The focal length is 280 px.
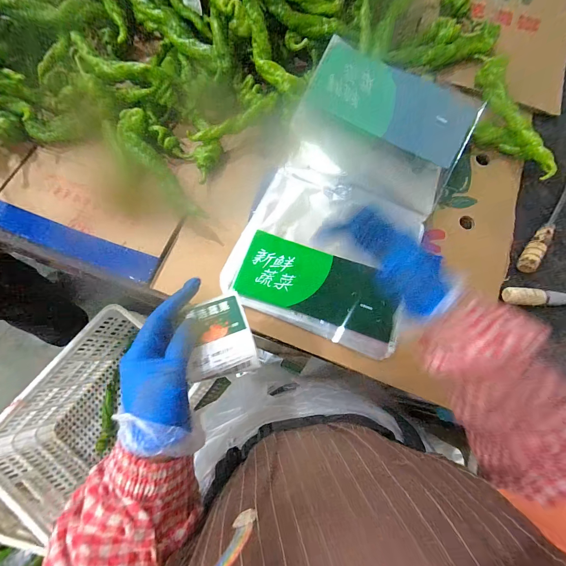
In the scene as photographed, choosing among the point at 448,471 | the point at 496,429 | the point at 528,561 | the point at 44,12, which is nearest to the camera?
the point at 528,561

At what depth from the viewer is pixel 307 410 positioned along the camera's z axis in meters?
0.352

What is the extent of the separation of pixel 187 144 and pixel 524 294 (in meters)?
0.549

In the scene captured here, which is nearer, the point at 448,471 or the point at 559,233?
the point at 448,471

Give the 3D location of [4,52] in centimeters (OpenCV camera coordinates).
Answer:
(-42.5, -35.2, 43.3)

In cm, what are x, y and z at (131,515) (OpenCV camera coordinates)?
(-10.3, 15.9, 19.4)

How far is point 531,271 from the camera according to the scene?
1.283 ft

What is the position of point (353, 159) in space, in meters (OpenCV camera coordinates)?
(0.106, -0.187, 0.431)

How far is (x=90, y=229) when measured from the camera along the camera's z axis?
1.453 feet

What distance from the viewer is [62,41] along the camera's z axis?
1.449 ft

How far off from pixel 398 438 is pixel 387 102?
0.448 metres

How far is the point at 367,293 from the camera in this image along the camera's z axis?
1.329 feet

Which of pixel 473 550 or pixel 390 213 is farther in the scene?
pixel 390 213

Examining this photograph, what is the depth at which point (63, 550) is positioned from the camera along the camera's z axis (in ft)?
0.631

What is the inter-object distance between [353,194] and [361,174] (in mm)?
30

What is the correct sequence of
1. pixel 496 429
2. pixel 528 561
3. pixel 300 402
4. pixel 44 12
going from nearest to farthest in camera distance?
pixel 528 561 < pixel 496 429 < pixel 300 402 < pixel 44 12

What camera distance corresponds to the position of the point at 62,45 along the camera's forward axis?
0.443m

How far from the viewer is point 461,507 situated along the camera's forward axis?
0.550 feet

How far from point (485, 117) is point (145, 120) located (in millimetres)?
529

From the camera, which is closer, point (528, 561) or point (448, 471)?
point (528, 561)

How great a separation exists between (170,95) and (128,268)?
0.273 m

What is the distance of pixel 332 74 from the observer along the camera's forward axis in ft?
1.325

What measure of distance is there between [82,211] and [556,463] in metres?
0.628
